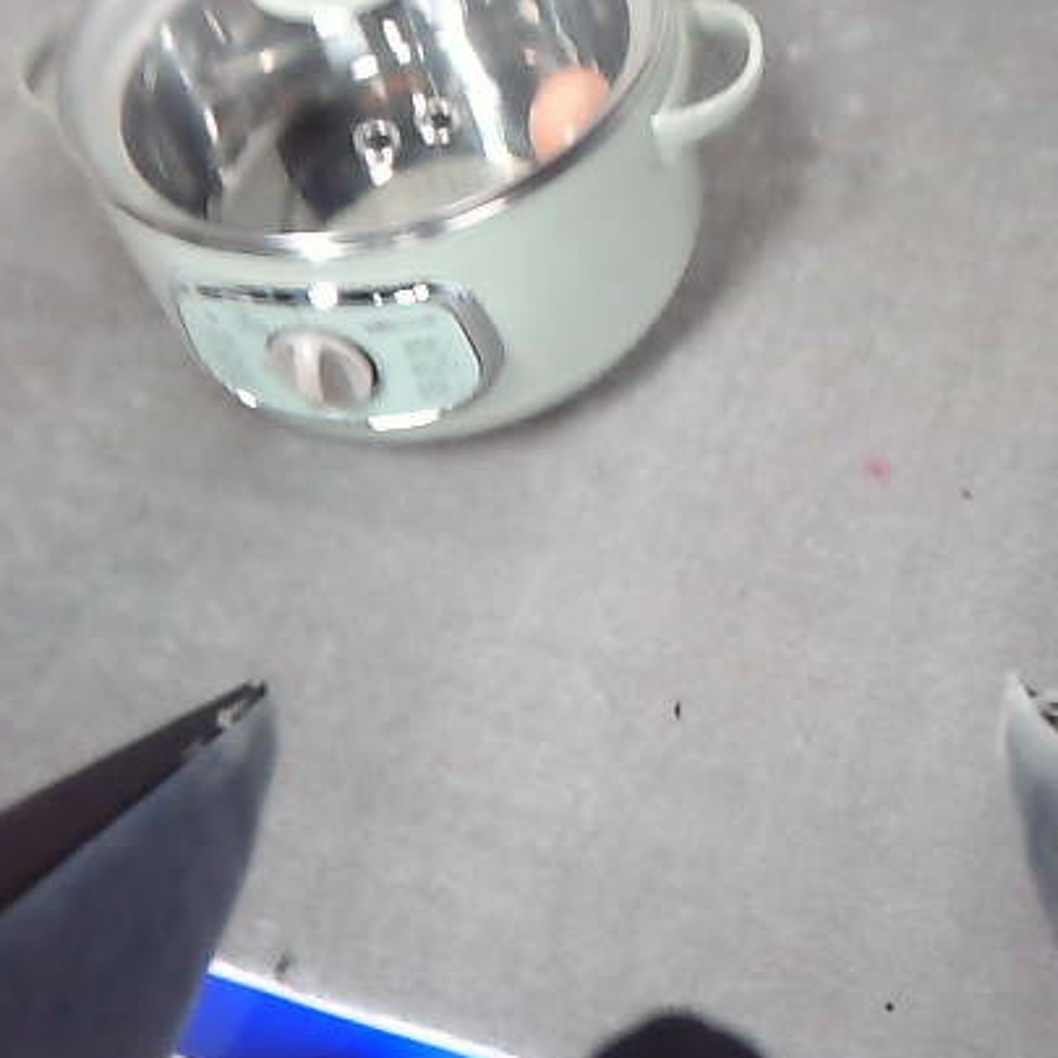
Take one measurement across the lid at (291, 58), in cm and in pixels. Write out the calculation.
True size ≈ 23.1 cm
Endpoints: (64, 58), (654, 58)
Size in pixels = 654 - 64 = 590 px
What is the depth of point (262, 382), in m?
0.448
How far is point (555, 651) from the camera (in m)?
0.459
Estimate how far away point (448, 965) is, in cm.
39.9
